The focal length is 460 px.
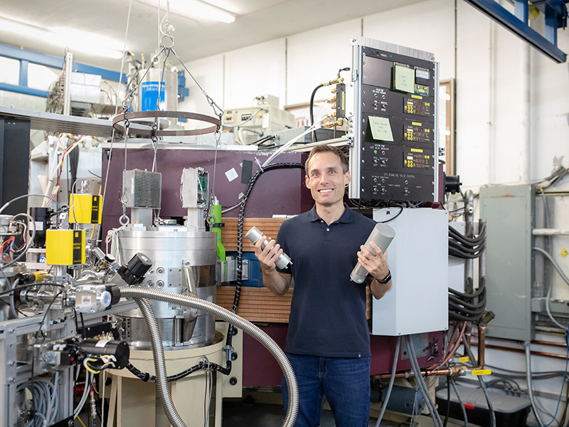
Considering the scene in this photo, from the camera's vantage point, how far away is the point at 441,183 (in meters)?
2.62

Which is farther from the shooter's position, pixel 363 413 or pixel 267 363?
pixel 267 363

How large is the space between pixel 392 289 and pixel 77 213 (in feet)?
4.61

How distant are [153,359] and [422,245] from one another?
52.8 inches

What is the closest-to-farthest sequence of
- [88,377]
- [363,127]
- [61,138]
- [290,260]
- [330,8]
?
[88,377] < [290,260] < [363,127] < [61,138] < [330,8]

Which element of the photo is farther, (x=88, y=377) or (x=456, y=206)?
(x=456, y=206)

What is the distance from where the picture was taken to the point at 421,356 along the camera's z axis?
2.47m

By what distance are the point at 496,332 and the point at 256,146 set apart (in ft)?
7.81

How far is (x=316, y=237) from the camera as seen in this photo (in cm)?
173

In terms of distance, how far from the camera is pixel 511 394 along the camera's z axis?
11.2 ft

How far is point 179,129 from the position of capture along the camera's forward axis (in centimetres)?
236

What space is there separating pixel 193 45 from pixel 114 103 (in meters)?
2.03

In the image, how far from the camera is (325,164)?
69.2 inches

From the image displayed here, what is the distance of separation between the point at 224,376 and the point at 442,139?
1.67 m

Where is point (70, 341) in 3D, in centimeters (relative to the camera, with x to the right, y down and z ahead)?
(-59, 35, 125)

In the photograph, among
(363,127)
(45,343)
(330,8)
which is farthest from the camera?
(330,8)

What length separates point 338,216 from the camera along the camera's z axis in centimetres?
177

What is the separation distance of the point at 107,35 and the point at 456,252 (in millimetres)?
4793

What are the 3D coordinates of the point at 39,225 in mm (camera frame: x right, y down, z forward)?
(-763, 37, 1418)

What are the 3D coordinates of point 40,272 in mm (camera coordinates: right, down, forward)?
(-757, 184, 1412)

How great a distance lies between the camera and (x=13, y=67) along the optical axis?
583cm

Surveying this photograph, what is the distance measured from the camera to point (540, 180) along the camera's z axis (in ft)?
11.5

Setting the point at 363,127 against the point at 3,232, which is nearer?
the point at 3,232
